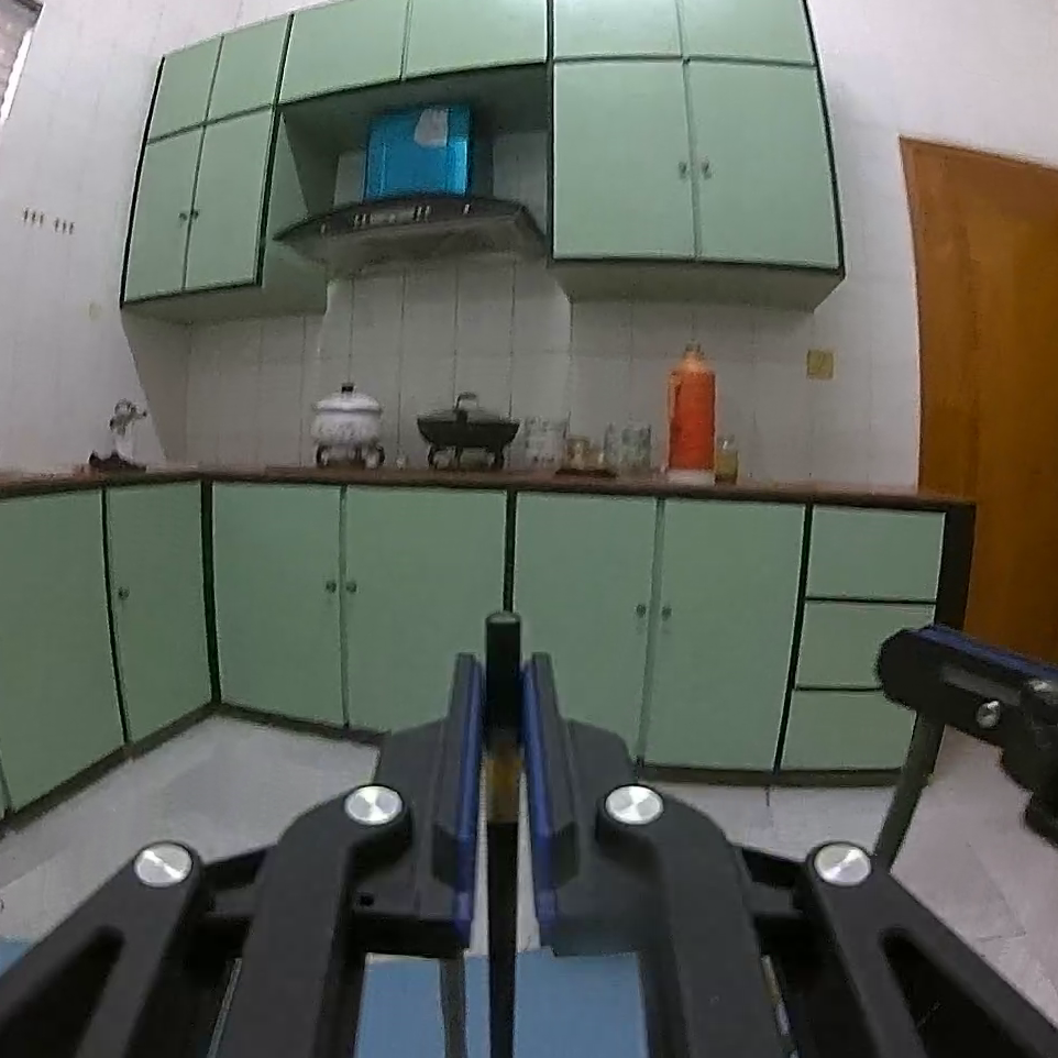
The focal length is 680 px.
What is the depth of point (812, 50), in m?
1.472
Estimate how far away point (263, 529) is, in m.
1.889
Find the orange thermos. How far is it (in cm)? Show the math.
Position in the image: (693, 406)
Opposite edges: (690, 481), (695, 345)
Size in the image = sqrt((695 - 690)**2 + (481 - 345)**2) = 136 px
True size ~ 35.2 cm
Distance from the camera = focal length * true size / size in the image = 680 * 35.2 / 136 = 176.0 cm
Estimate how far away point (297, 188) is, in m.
2.091
